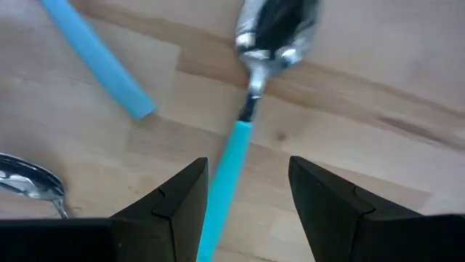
Operator: fingertips to the teal handle at <223, 185>, forward component along the gripper's pointing direction only? Answer in cm.
Robot: 3.4 cm
Operator: Does the hand's line of travel pass the teal handle at <223, 185> at a distance of 2.3 cm or less? Write 1 for yes and 0 for no.
Robot: 0
Operator: my fingertips and the spoon at <26, 178>: how far apart? Answer in cm.
Robot: 13.8 cm
